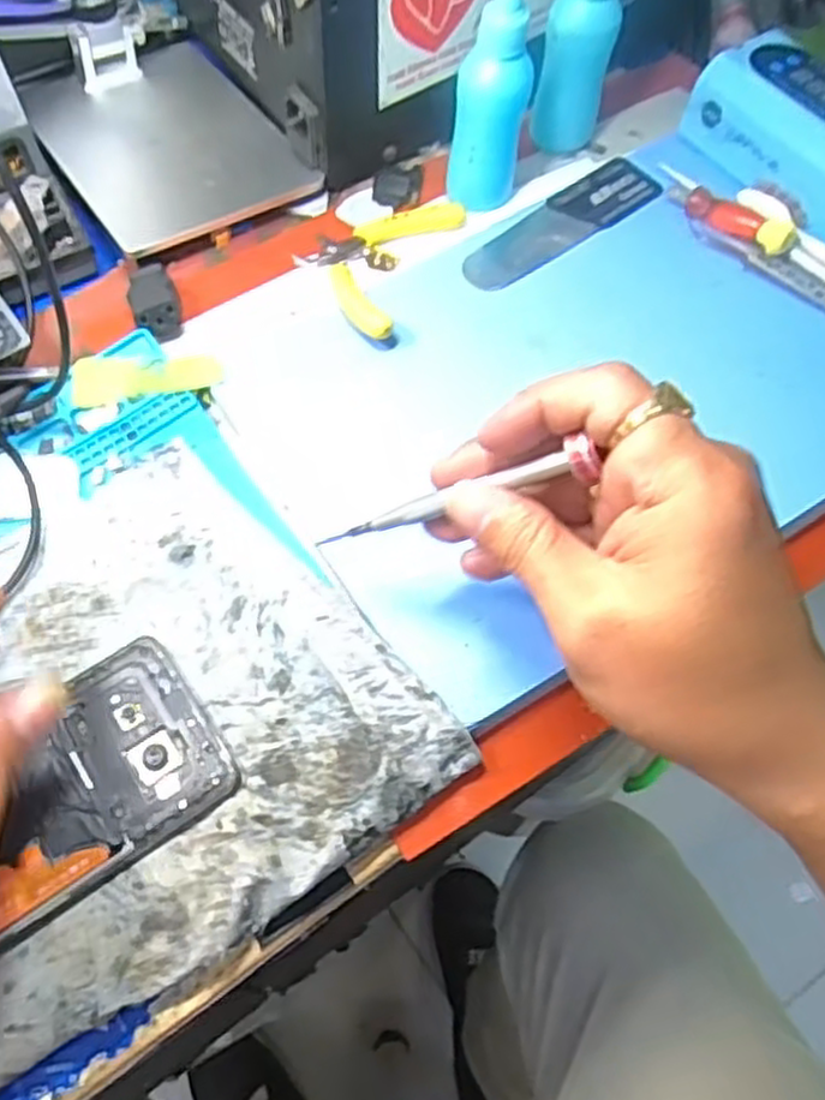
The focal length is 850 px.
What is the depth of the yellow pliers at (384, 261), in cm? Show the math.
Opposite edges: (446, 199), (361, 336)
Actual size across the view ≈ 8.1 cm
Apparent size = √((446 - 361)² + (336 - 199)²) = 161 px
Distance from the camera = focal length × actual size / apparent size = 850 × 8.1 / 161 = 42.8 cm
